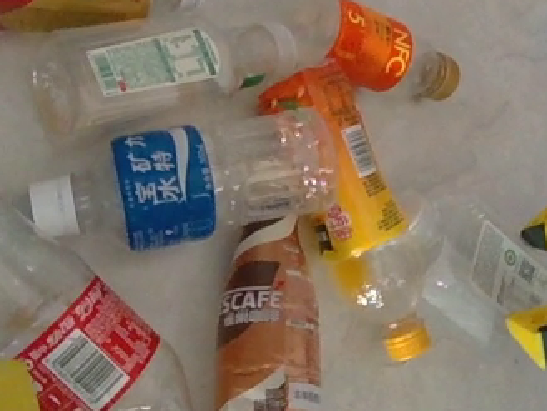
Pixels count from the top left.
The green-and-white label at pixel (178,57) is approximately 2.9 centimetres in width.
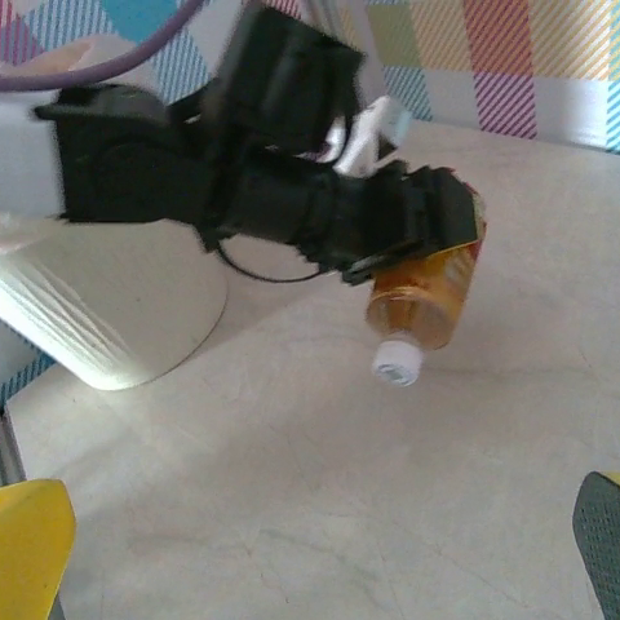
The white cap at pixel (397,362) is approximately 3.2 centimetres in width.
